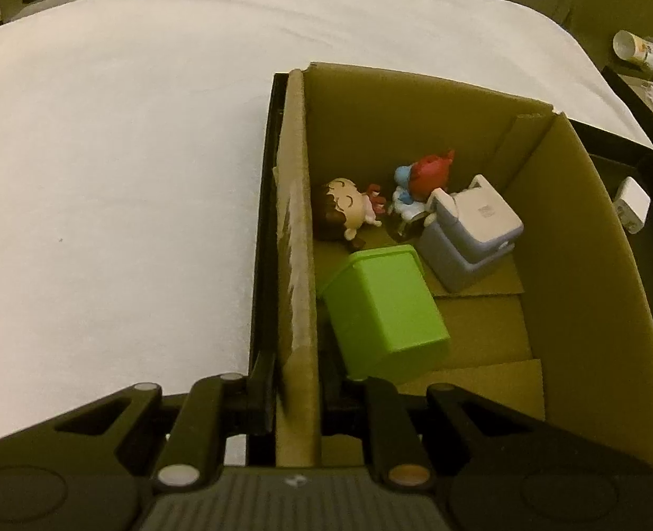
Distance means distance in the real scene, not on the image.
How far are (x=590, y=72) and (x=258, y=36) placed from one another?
44.6 centimetres

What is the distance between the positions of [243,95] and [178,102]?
0.175 feet

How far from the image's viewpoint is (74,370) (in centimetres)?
18.5

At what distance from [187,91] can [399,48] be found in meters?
0.217

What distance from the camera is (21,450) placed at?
53 millimetres

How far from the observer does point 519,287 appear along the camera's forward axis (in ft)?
0.774

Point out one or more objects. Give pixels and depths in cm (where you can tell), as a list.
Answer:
- green block (384, 314): 16.5 cm
- paper cup (638, 47)
- grey-white cube toy (472, 235): 19.7 cm
- cardboard box (580, 282): 18.5 cm

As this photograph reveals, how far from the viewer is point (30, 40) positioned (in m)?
0.316

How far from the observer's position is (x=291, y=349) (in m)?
0.115

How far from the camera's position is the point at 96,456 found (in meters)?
0.058

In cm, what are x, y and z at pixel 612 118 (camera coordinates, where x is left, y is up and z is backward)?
(-36.4, 18.0, -37.2)

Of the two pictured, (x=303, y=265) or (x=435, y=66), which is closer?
(x=303, y=265)

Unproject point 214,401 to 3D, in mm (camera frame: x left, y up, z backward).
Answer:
(25, -31, -83)

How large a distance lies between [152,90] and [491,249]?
0.288 metres

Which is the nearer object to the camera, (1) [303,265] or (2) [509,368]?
(1) [303,265]

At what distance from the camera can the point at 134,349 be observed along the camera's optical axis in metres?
0.197

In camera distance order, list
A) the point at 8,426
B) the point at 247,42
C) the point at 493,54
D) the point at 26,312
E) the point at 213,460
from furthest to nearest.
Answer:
the point at 493,54 > the point at 247,42 > the point at 26,312 > the point at 8,426 > the point at 213,460

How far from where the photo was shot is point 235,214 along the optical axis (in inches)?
9.60
